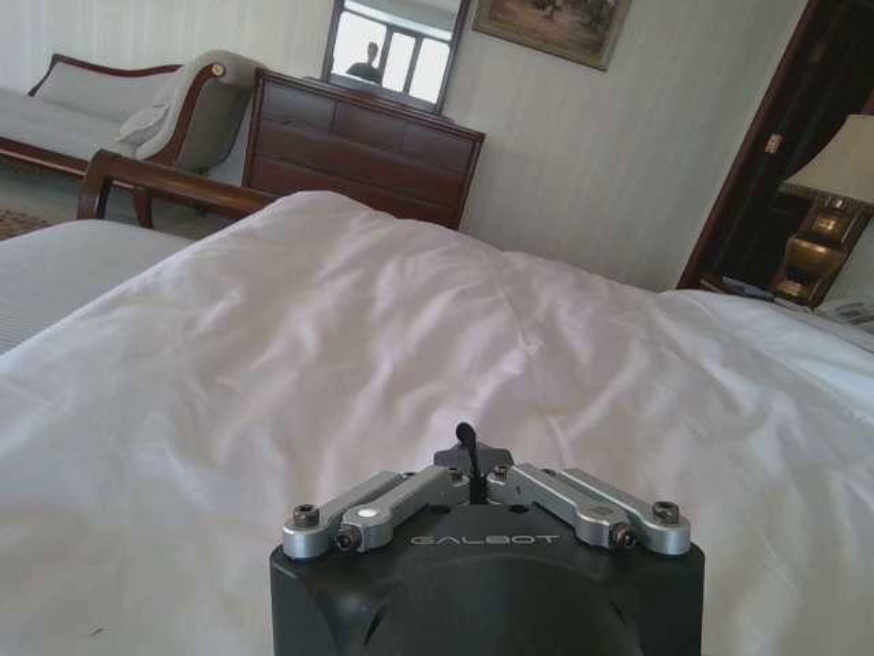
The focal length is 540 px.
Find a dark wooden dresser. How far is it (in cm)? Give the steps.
Pixel: (396, 157)
Endpoints: (251, 128), (471, 175)
Size in the image = √((471 - 251)² + (175 - 128)²) = 225 px
Real size ≈ 112.5 cm
Depth = focal length · real size / size in the image = 540 · 112.5 / 225 = 270.0 cm
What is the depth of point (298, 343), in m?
0.559
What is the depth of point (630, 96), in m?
3.109
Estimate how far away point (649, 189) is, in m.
3.314
